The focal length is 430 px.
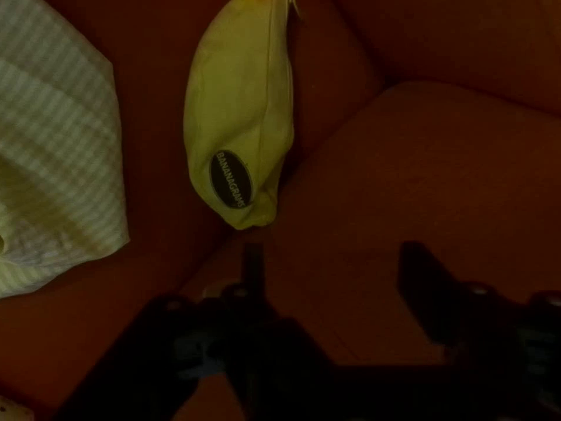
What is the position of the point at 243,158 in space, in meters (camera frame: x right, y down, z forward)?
(-0.030, -0.042, 0.346)

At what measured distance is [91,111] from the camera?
1.017 ft

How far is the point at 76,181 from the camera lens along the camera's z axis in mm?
313

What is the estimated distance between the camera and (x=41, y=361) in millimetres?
406

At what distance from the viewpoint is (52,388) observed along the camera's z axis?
0.424 m

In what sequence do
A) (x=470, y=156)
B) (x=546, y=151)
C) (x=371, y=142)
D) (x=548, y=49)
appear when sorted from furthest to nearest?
(x=371, y=142), (x=470, y=156), (x=546, y=151), (x=548, y=49)

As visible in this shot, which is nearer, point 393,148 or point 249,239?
point 393,148

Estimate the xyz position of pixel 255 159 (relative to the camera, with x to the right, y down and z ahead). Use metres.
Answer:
(-0.021, -0.041, 0.349)

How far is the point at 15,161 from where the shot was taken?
29.1 cm

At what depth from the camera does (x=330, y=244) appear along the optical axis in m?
0.329

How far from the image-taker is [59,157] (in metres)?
0.306

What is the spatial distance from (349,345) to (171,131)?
0.224 metres

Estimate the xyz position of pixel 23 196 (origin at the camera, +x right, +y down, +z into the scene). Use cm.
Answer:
(-18.1, -1.0, 29.2)

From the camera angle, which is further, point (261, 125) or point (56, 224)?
point (261, 125)

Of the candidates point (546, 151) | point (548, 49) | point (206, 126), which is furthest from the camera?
point (206, 126)

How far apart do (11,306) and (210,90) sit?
26.2cm

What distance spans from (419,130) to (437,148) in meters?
0.028

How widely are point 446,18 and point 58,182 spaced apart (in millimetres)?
288

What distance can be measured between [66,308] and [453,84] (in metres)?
0.388

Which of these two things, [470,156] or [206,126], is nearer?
[470,156]

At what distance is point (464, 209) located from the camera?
0.277 meters

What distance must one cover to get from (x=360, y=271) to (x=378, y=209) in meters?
0.050

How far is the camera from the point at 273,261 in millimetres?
353
